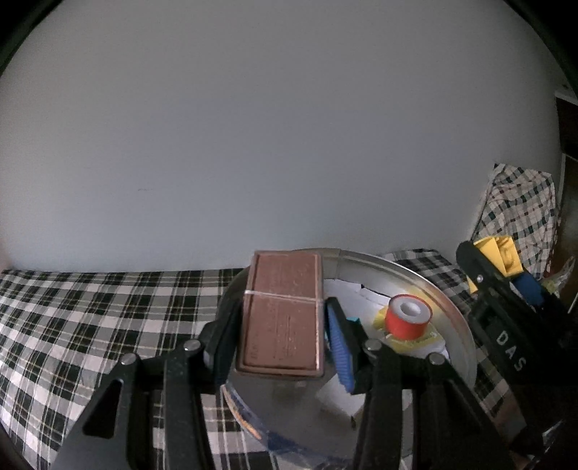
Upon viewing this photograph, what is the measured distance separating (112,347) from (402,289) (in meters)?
0.385

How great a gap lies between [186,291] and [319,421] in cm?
24.3

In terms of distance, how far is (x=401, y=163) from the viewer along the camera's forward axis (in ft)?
1.127

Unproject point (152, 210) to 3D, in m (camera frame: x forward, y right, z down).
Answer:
(0.285, -0.192, -0.055)

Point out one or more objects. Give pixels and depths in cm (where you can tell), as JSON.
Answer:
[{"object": "red spool", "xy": [407, 316], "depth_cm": 19.7}, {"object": "metal tray", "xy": [445, 302], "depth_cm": 20.7}, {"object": "plaid cloth", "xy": [90, 307]}, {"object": "brown box", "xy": [283, 313], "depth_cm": 10.5}]

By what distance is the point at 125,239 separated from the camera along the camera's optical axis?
29.1 centimetres

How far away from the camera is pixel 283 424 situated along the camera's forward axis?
140 millimetres

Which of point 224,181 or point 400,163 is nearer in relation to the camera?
point 224,181

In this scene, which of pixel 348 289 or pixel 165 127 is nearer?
pixel 165 127

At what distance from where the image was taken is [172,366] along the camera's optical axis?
0.200 feet

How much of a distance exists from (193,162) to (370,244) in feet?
1.137

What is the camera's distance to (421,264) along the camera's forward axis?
1.363ft

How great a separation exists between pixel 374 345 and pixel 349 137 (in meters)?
0.316

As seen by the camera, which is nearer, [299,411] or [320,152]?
[299,411]

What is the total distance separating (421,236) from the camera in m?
0.444

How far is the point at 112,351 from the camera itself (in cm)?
17.7

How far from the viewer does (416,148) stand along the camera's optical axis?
0.334 meters

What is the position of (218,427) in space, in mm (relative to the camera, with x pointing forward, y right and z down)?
(135, -55, 153)
